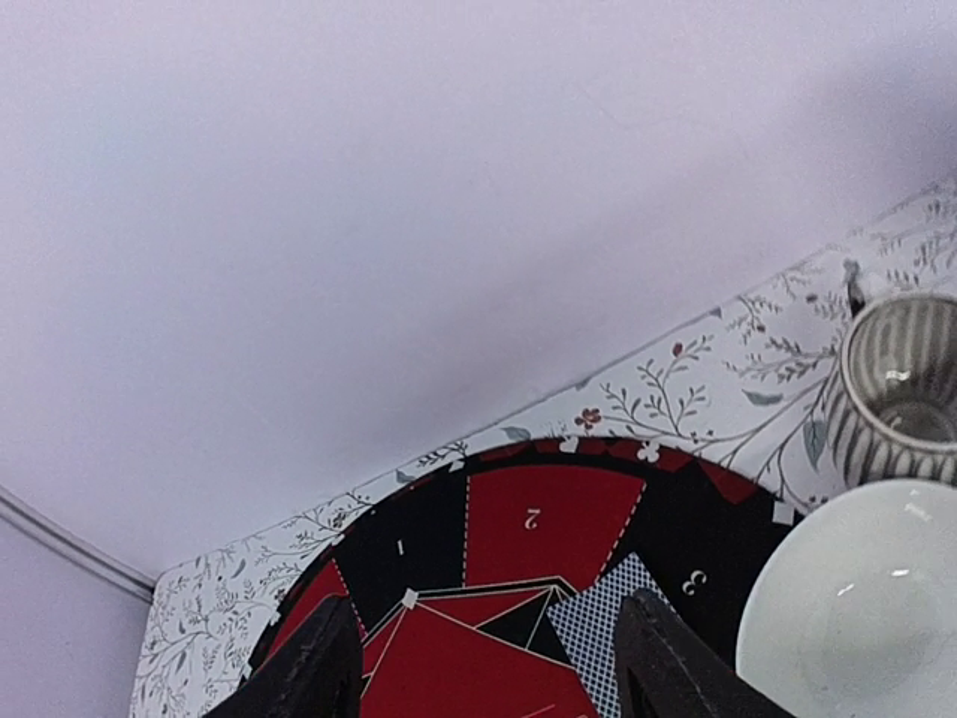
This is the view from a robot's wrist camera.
Input: In the direction the fingers point, how far is the white bowl seen at (848, 621) ahead of the jaws in inches? Digits only.
Output: 1.1
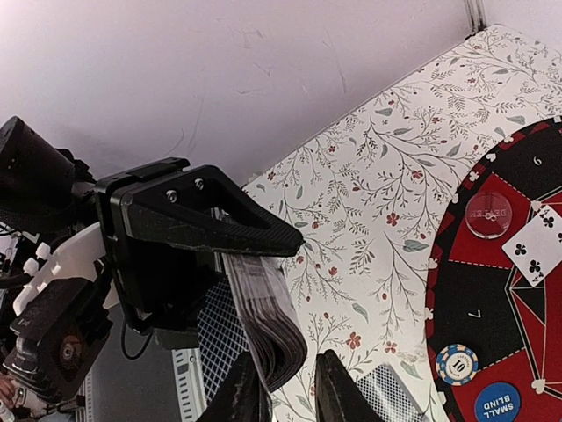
Input: In the direction the fingers point, how far is the blue disc seen at (498, 402) ahead of the jaws in inches? Digits only.
Output: 1.4
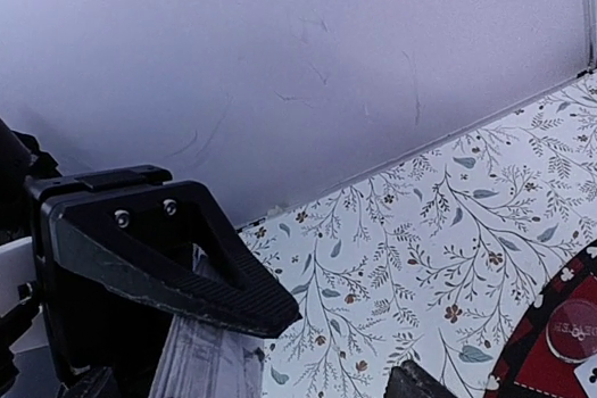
Input: In the direction the fingers point, how far is the red disc seen at (569, 339) ahead of the jaws in inches? Digits only.
Output: 3.9
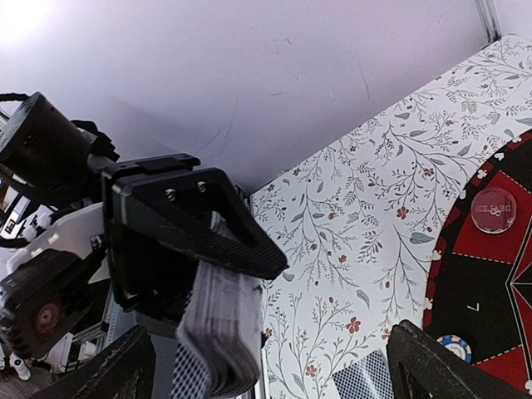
Input: In the direction the fingers point, how far is the red disc seen at (494, 207) ahead of the jaws in inches? Digits only.
Output: 6.6
